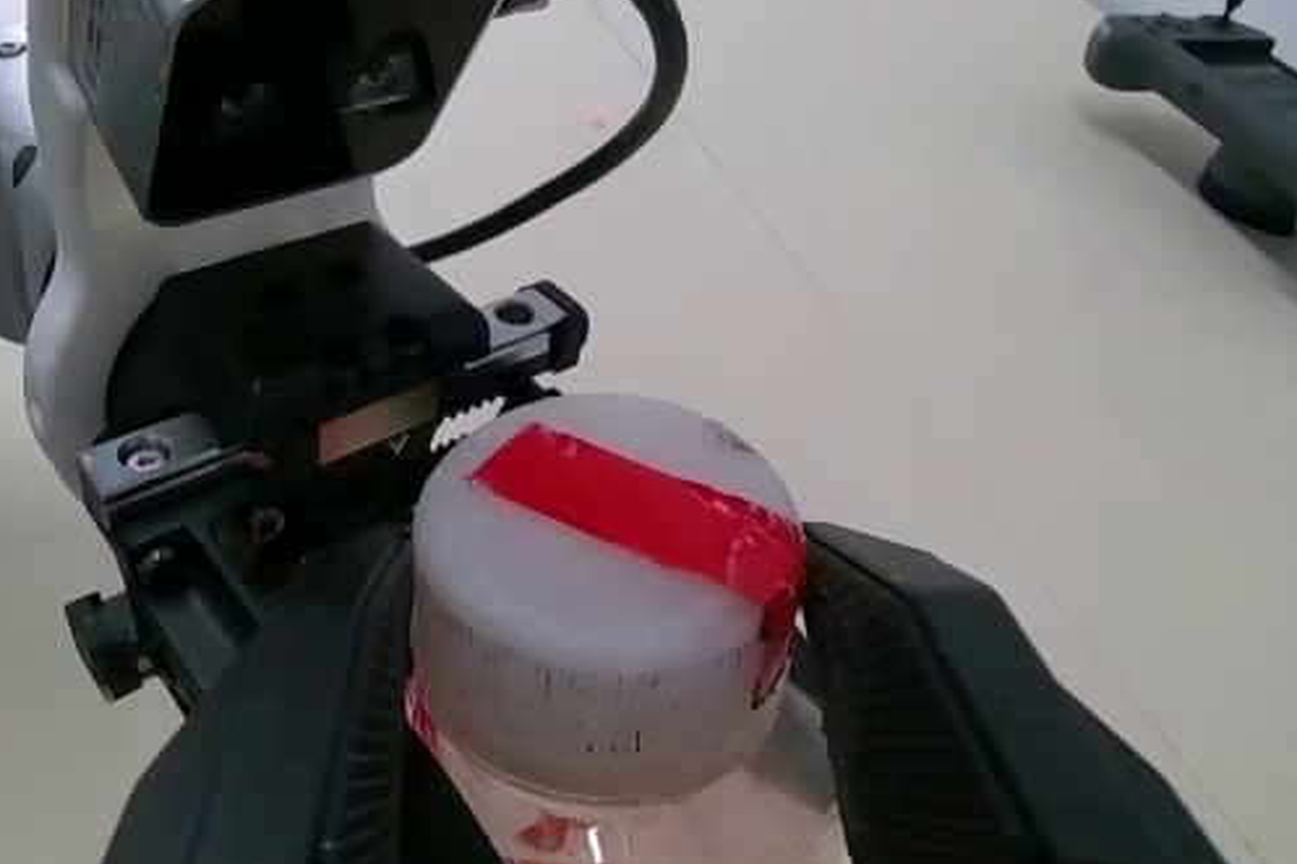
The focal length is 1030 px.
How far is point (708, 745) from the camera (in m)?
0.09
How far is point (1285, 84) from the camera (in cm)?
53.1
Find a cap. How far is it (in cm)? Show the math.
Location: (598, 539)
Edge pixels: (603, 797), (612, 398)
Size in the image = sqrt((612 - 603)**2 + (797 - 398)**2) = 399 px
True size ~ 4.1 cm
Depth = focal length * true size / size in the image = 1030 * 4.1 / 399 = 10.6 cm
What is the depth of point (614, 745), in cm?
9.0
